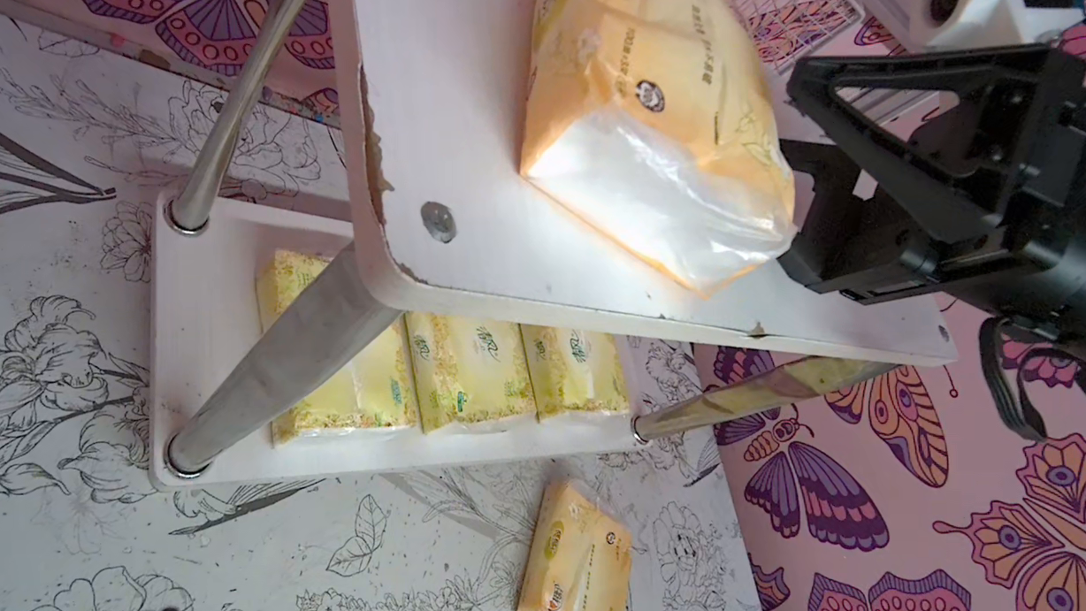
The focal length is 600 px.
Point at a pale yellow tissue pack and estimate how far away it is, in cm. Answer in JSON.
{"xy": [649, 133], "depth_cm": 18.1}
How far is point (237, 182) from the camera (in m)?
0.53
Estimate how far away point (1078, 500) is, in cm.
58.0
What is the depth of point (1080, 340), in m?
0.21
